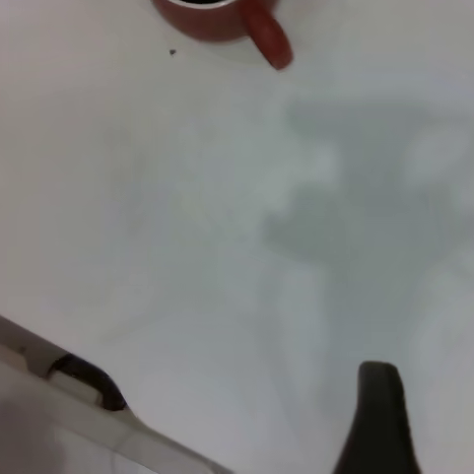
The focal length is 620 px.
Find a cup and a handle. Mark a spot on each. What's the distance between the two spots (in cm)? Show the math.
Cup: at (208, 12), depth ≈ 38.8 cm
Handle: at (264, 29), depth ≈ 40.3 cm
Difference in the image plane ≈ 3.4 cm
Depth difference = 40.3 - 38.8 = 1.5 cm
Total distance = √(difference in the image plane² + depth difference²) = √(3.4² + 1.5²) = 3.7 cm
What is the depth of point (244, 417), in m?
0.508
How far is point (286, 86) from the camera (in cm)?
47.3
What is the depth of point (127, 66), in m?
0.471
